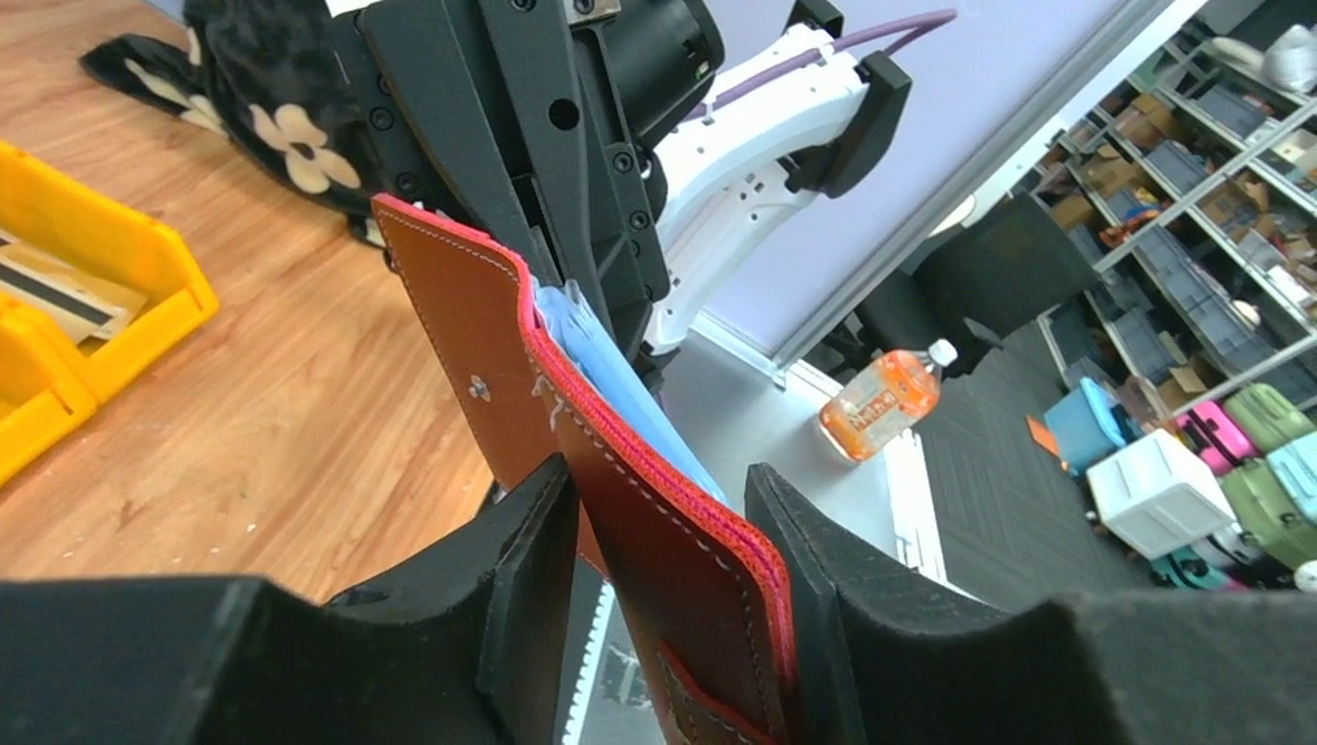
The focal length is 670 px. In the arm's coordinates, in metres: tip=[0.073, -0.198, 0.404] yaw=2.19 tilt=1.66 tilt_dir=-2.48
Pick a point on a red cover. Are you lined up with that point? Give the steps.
Red cover: at (698, 573)
Spot straight below the gripper: below the picture
Error right in the picture ≈ -0.011 m
Error up in the picture ≈ -0.045 m, after correcting for the viewing angle (in raw pixels, the point is above the landing spot)
Picture right, in the arm's axes = (cos(yaw), sin(yaw)) = (cos(2.19), sin(2.19)) = (-0.580, 0.814)
Picture up, in the arm's axes = (-sin(yaw), cos(yaw)) = (-0.814, -0.580)
Move = error right · picture right + error up · picture up = -0.011 · (-0.580, 0.814) + (-0.045) · (-0.814, -0.580) = (0.043, 0.017) m
Target = tip + move = (0.073, -0.198) + (0.043, 0.017) = (0.116, -0.181) m
Distance to move = √(0.043² + 0.017²) = 0.046 m
Lined up (within 0.02 m)? 0.046 ≥ 0.02, so no
